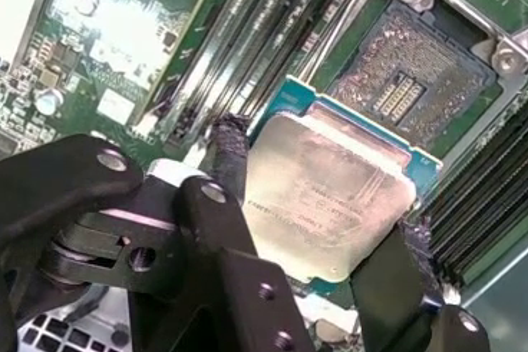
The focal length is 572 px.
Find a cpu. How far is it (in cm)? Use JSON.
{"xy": [332, 196], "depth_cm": 14.3}
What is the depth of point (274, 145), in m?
0.135
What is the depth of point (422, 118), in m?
0.231
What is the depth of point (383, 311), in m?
0.139
